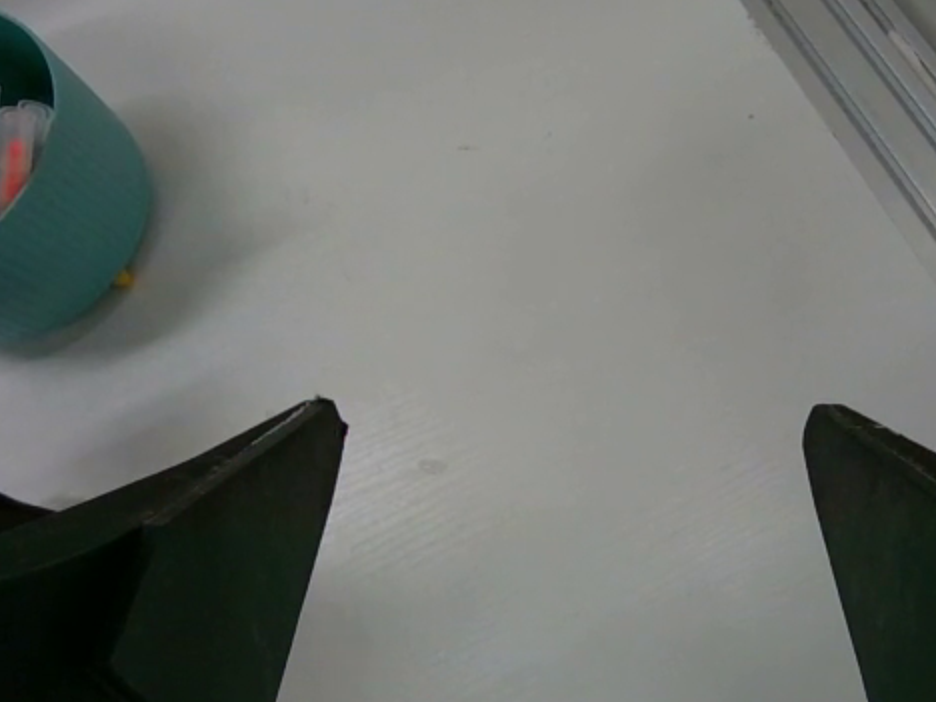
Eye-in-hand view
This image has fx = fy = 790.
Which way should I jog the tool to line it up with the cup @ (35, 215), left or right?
left

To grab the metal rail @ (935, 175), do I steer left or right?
right

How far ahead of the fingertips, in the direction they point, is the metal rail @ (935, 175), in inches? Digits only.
9.8

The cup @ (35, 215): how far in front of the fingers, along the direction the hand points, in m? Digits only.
0.164

